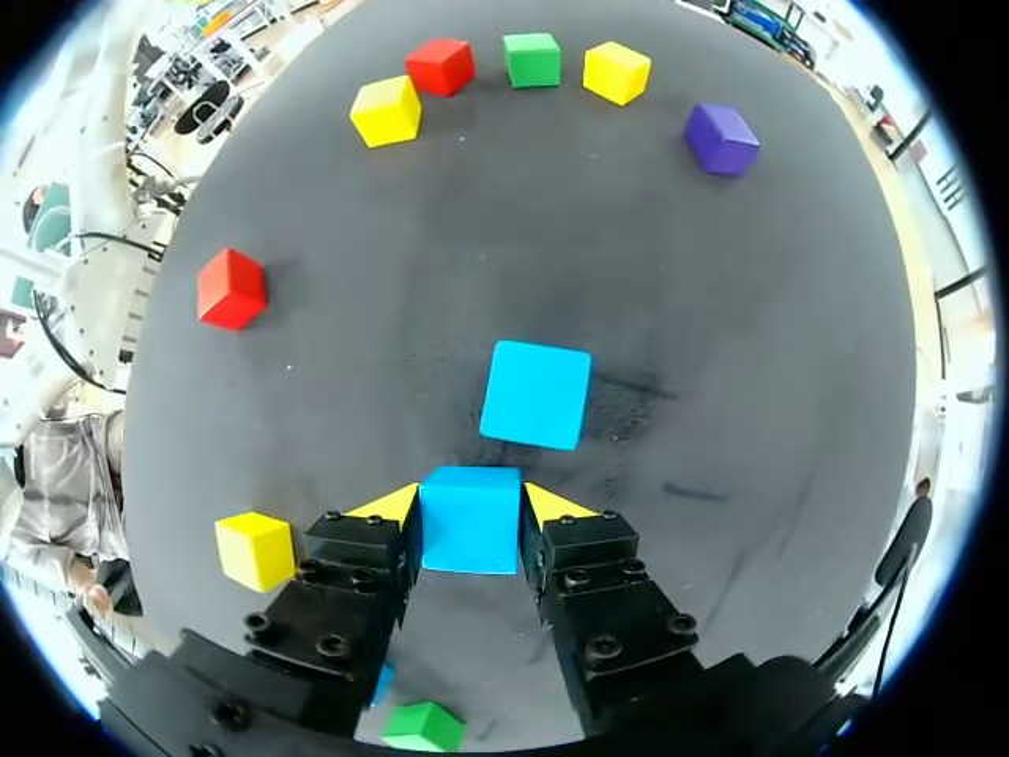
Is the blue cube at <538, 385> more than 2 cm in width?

Yep

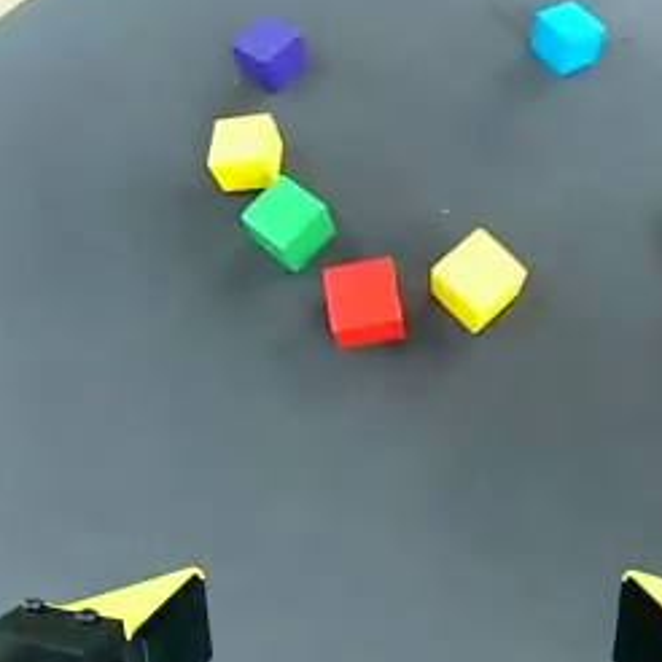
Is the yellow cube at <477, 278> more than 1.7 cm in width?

Yep

